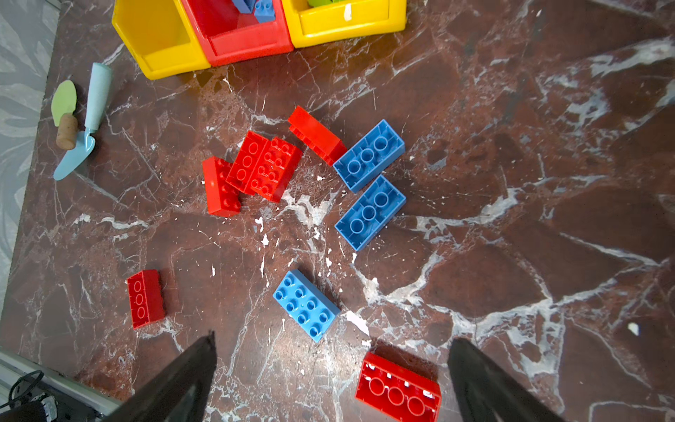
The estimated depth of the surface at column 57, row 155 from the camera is 462 millimetres.
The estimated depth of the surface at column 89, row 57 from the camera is 464 millimetres.
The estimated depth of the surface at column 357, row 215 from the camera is 237 millimetres.
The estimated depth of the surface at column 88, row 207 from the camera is 407 millimetres.
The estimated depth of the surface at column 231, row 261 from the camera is 295 millimetres.
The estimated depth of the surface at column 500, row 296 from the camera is 199 millimetres.
